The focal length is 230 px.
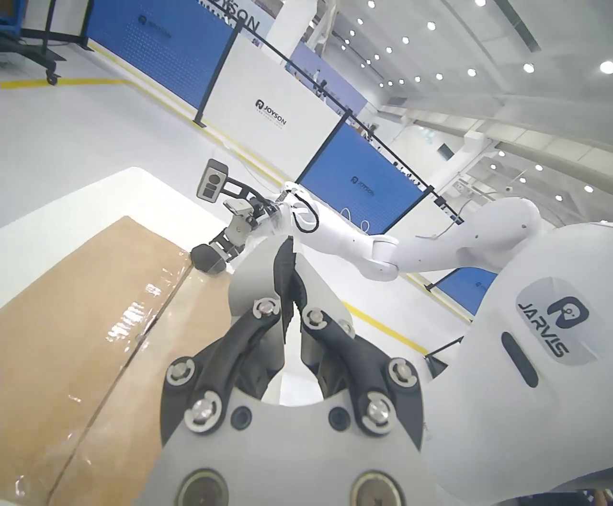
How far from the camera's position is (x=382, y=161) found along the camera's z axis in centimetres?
279.7

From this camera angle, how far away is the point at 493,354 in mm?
293

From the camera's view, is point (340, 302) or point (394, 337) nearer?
point (340, 302)

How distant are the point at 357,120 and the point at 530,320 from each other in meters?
2.935

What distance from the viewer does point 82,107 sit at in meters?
1.649

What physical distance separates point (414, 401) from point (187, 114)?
3419mm

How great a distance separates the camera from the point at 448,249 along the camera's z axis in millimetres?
470

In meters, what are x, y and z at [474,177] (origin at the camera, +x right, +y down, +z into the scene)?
(4.108, -1.815, 4.990)

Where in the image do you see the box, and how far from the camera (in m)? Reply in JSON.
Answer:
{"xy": [72, 307], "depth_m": 0.217}

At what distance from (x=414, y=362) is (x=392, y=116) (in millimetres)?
5745

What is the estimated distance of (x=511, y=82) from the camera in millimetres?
4001

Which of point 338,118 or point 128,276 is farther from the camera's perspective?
point 338,118

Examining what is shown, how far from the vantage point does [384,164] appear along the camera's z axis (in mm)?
2814

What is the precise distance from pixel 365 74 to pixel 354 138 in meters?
4.434

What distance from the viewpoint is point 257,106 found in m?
2.571

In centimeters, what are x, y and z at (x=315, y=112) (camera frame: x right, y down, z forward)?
(25.8, -164.7, 256.1)

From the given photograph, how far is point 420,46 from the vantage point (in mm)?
4660
